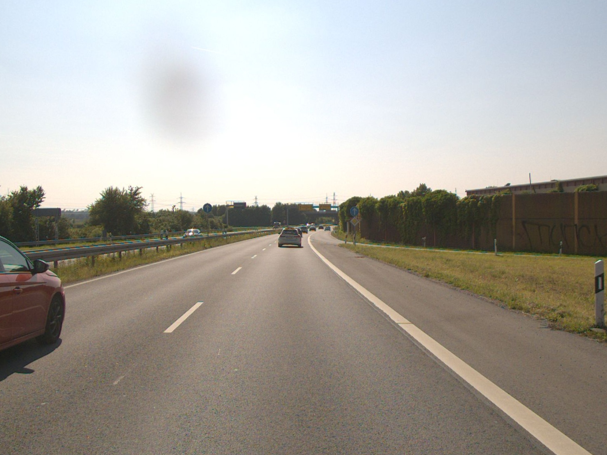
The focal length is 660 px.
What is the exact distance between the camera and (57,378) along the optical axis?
6.70 m

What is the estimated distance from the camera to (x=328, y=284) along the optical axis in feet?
58.8

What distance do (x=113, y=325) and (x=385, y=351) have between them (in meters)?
4.44

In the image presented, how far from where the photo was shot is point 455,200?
2417 inches

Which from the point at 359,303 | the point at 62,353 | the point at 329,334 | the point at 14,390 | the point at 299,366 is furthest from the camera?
the point at 359,303

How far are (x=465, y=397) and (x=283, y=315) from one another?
222 inches

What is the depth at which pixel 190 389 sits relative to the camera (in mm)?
6269

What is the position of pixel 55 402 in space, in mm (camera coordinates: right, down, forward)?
(-2125, 1433, 5660)

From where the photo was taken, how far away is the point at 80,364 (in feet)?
23.9

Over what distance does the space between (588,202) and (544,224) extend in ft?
12.5

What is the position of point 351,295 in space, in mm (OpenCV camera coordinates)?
(1078, 1479, 14980)

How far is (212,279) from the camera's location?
61.8 ft

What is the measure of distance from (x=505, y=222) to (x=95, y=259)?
40285 millimetres

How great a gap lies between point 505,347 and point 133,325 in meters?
5.44

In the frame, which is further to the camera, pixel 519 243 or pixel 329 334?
pixel 519 243

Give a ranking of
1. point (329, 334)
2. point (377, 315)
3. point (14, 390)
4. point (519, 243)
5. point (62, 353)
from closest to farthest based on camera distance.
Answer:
point (14, 390)
point (62, 353)
point (329, 334)
point (377, 315)
point (519, 243)

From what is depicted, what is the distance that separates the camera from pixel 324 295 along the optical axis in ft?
50.0

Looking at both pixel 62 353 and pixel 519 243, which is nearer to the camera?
pixel 62 353

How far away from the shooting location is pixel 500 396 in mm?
6168

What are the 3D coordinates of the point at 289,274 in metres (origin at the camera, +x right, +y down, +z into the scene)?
(-0.45, 1.46, 21.76)

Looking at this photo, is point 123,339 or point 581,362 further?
point 123,339

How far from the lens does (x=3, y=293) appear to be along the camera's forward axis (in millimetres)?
6894

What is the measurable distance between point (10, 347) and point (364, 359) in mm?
3877
